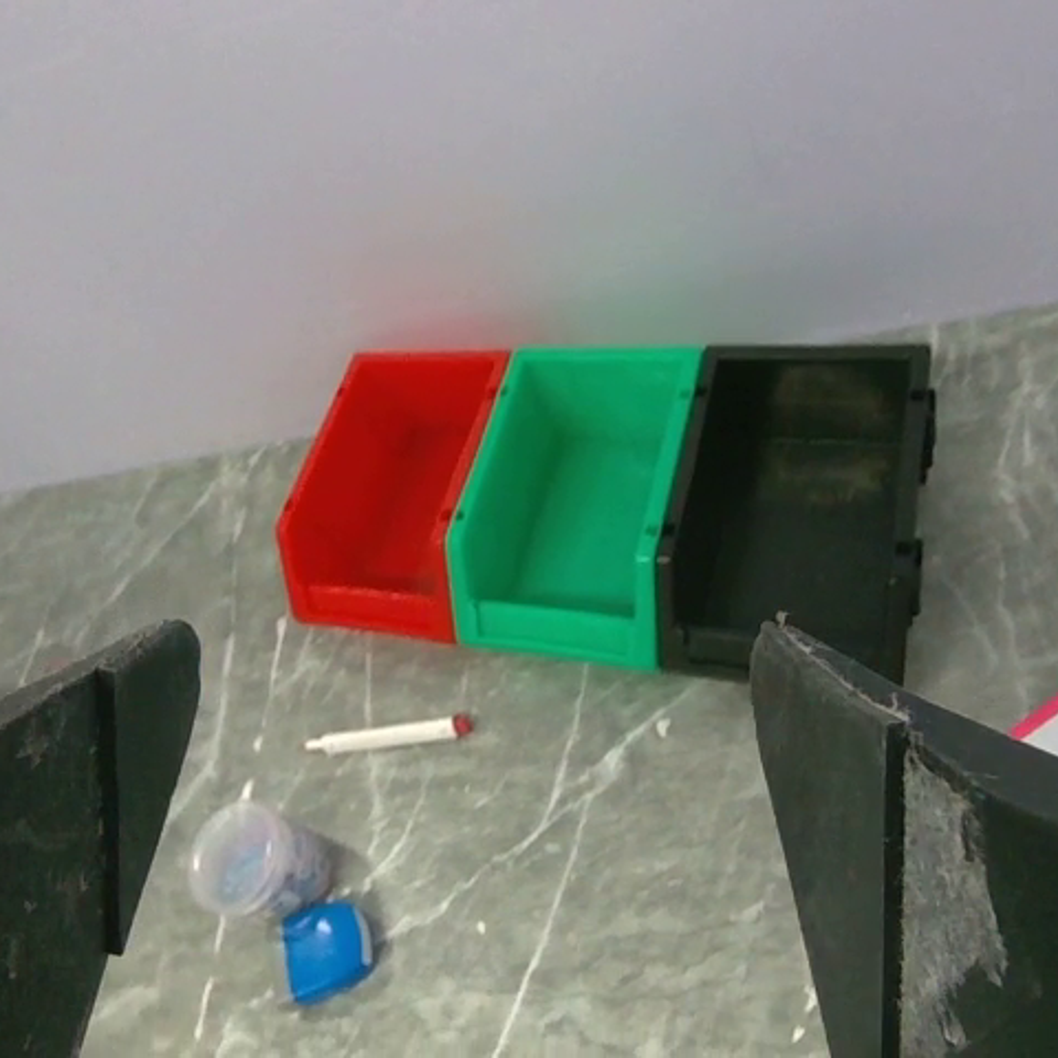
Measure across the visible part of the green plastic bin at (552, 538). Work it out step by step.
True size ≈ 18.2 cm
Edge pixels: (544, 651), (590, 348)
Apparent size = √((590 - 544)² + (651 - 348)²) = 306 px
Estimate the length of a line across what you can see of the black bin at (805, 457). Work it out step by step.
True size ≈ 11.8 cm
Edge pixels: (669, 510), (916, 513)
Apparent size = √((916 - 669)² + (513 - 510)²) = 247 px
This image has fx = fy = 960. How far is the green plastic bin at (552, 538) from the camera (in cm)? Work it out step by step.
Distance = focal length · true size / apparent size = 960 · 18.2 / 306 = 57.1 cm
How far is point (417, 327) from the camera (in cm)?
64.1
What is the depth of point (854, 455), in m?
0.566
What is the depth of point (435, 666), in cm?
59.0
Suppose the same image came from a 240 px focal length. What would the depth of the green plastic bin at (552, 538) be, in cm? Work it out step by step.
Distance = focal length · true size / apparent size = 240 · 18.2 / 306 = 14.3 cm
